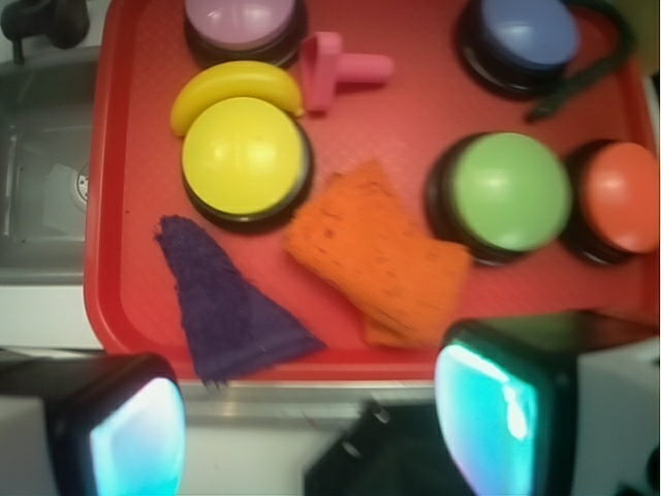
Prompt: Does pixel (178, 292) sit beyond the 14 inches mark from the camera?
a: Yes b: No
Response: b

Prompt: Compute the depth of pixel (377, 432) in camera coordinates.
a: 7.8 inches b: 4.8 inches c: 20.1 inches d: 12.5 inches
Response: a

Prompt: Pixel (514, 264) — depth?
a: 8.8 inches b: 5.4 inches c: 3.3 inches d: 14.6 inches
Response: a

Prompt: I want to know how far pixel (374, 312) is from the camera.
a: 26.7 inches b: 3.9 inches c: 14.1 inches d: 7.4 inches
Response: d

